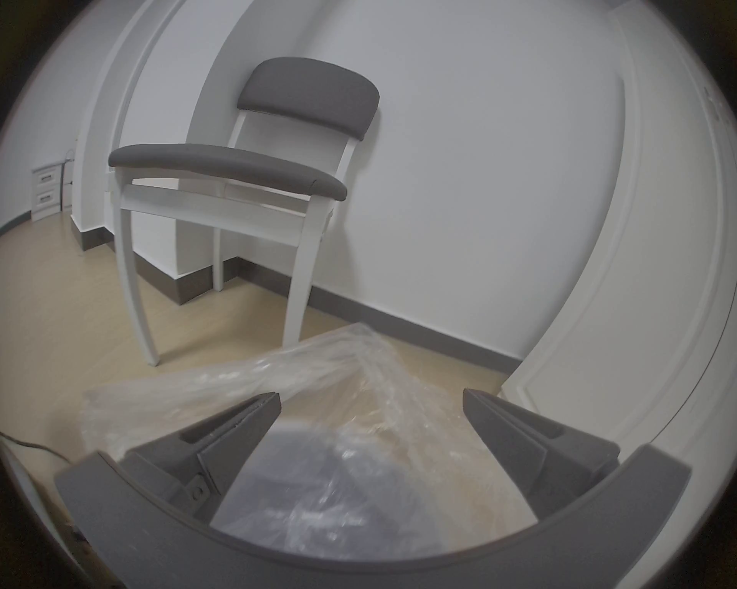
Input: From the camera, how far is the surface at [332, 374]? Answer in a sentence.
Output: The camera is 509 mm from the surface at [332, 374].
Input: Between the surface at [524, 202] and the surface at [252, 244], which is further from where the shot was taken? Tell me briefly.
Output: The surface at [252, 244].
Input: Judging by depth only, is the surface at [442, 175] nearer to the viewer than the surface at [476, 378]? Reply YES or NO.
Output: YES
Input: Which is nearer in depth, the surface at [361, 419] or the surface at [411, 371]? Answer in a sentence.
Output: The nearer one is the surface at [361, 419].
